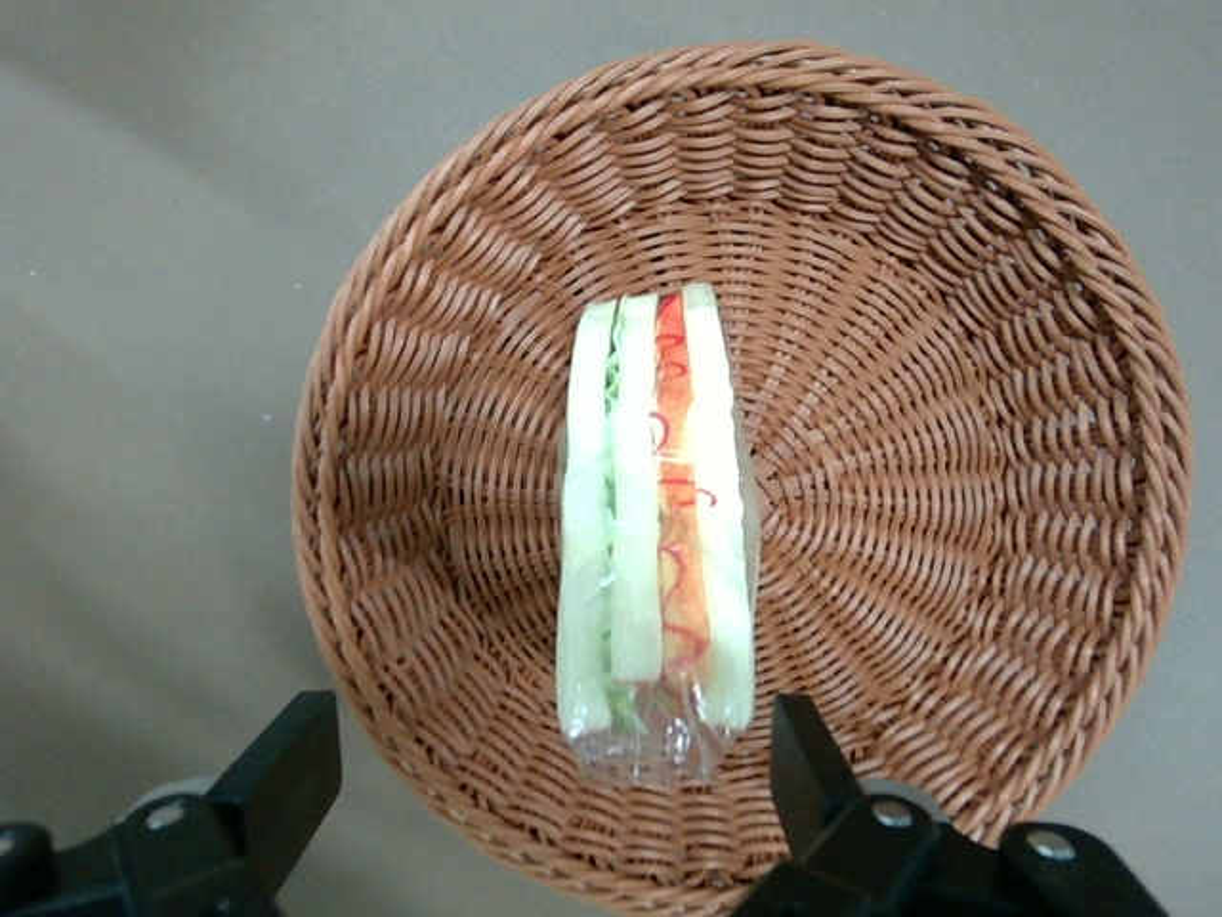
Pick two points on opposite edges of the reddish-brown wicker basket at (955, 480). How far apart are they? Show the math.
True size ≈ 29.3 cm
Opposite edges: (303, 589), (1173, 353)
Size in pixels = √((1173 - 303)² + (589 - 353)²) = 901 px
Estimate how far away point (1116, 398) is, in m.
0.244
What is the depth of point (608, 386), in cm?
23.2
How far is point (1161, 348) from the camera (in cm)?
23.5
